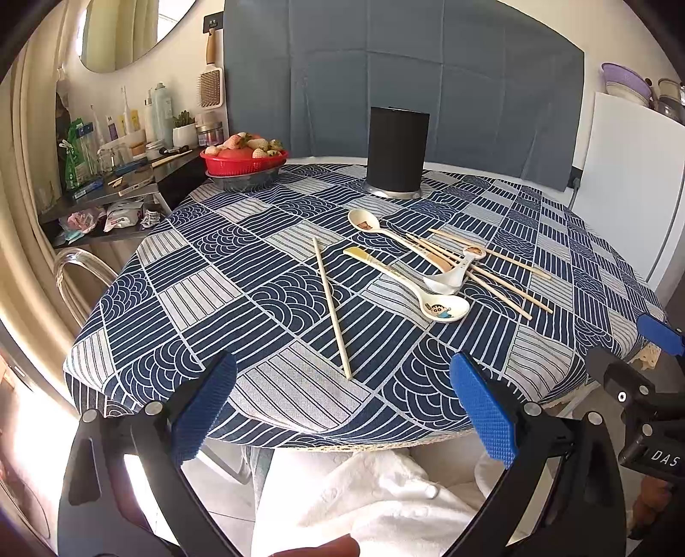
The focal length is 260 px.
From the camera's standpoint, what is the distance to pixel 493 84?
0.512 m

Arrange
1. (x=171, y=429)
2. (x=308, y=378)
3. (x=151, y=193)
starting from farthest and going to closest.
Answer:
(x=151, y=193) → (x=308, y=378) → (x=171, y=429)

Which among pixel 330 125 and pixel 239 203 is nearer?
pixel 239 203

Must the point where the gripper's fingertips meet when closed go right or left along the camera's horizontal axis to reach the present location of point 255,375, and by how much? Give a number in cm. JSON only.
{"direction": "left", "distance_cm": 6.2}

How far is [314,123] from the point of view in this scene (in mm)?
615

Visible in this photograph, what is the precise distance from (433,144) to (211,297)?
27.43 inches

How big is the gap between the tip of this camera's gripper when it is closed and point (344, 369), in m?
0.062

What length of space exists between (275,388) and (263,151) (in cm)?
39.9

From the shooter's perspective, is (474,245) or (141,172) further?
(141,172)

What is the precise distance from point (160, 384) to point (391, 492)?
0.234 meters

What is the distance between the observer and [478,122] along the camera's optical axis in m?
0.596

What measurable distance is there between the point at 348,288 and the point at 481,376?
0.180 metres

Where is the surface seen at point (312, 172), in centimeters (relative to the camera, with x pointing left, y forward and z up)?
(6.6, 56.7, 24.2)

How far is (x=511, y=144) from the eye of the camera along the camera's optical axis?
62.6 cm

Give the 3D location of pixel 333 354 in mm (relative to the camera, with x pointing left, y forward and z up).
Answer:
(6, 196, -58)

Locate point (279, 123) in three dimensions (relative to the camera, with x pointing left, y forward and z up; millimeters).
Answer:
(168, 610, 420)

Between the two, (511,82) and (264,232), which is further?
(511,82)

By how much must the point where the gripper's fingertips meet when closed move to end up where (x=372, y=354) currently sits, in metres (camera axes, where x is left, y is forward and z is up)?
(-0.024, 0.066, -0.024)

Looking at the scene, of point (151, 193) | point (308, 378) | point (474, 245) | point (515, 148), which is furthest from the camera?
point (515, 148)

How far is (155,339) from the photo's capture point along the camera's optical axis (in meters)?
0.190

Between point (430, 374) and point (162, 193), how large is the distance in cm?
50.1

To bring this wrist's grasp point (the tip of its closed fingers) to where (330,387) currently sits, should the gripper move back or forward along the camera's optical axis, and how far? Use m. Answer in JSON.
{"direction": "forward", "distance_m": 0.041}

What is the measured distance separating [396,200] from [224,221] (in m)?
0.289

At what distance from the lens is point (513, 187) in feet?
2.029

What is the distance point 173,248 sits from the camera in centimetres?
30.7

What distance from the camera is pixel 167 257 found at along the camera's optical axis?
29.1 cm

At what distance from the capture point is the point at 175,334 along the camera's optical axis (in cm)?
19.7
